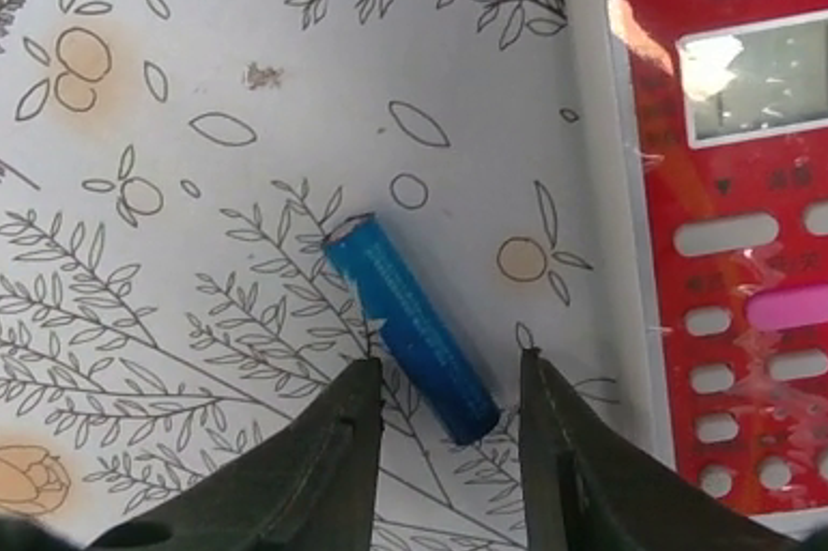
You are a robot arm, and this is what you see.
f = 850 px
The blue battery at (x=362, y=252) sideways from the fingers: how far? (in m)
0.014 m to the left.
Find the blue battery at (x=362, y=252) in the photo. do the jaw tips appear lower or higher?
Lower.
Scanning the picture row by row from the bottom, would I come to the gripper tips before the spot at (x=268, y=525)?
No.
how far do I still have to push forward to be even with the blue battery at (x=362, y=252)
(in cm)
0.9 cm.
